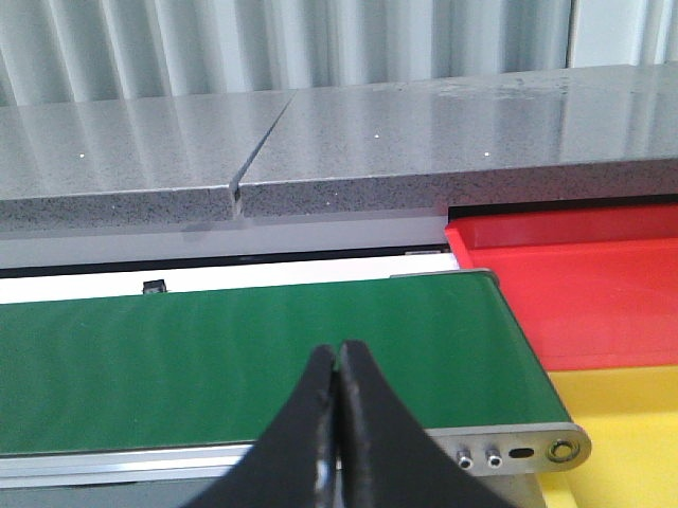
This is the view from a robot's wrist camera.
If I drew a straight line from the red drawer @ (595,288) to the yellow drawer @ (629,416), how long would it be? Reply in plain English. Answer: My estimate is 16.3 cm.
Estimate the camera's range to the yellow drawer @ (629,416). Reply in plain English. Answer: I'd say 33.5 cm.
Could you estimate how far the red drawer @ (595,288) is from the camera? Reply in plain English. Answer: The camera is 47.5 cm from the red drawer @ (595,288).
